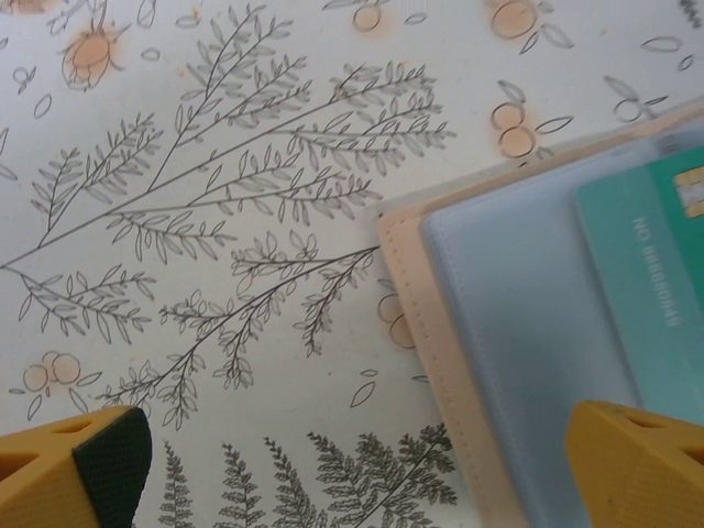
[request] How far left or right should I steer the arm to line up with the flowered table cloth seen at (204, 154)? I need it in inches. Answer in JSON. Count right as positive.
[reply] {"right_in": -1.8}
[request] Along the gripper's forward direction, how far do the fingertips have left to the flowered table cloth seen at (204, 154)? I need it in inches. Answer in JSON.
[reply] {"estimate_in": 2.6}
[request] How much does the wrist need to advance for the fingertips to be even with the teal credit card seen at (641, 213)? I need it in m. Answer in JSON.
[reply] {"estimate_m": 0.035}
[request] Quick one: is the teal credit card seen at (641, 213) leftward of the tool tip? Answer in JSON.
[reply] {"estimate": false}
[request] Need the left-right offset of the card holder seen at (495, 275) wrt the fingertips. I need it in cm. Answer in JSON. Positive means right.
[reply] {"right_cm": 3.9}
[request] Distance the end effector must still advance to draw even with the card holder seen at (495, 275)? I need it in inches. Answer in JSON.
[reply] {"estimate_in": 1.5}
